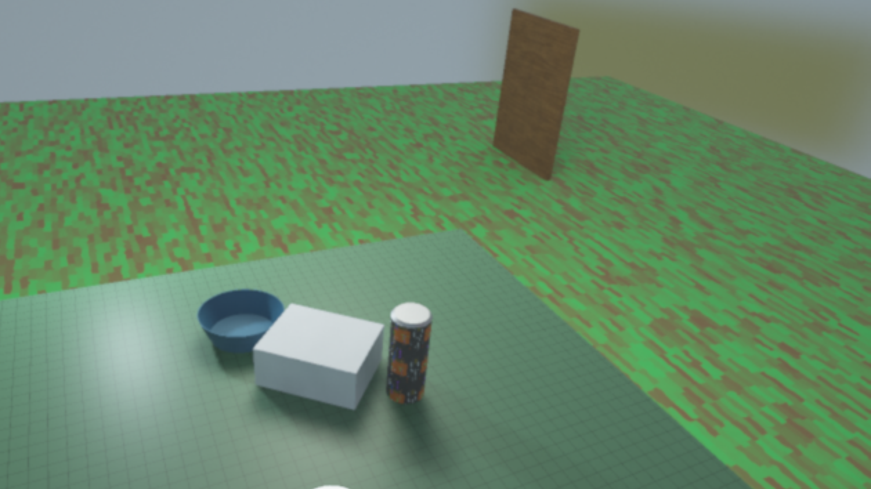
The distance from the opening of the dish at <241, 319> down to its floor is 1.5 in.
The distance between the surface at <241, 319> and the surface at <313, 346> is 7.6 in.
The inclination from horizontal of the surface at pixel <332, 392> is 90 deg.
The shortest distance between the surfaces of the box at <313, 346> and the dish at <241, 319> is 0.4 in.
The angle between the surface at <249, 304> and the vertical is 21 deg.
